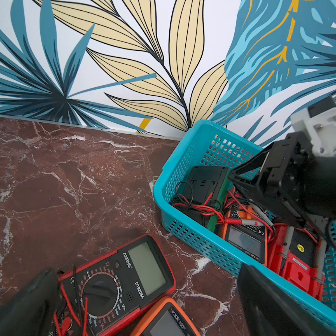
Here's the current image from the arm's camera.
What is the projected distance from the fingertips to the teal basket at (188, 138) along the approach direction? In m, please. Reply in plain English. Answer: The remaining forward travel before the fingers are even with the teal basket at (188, 138) is 0.297 m.
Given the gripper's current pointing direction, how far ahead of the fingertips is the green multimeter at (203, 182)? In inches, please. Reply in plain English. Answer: Along the gripper's pointing direction, the green multimeter at (203, 182) lies ahead of the fingertips by 10.9 in.
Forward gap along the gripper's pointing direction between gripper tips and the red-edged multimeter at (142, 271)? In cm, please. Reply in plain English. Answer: In the gripper's forward direction, the gap from the tips to the red-edged multimeter at (142, 271) measures 11.9 cm.
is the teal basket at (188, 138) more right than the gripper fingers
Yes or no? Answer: Yes.
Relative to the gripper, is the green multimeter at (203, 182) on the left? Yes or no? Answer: No.
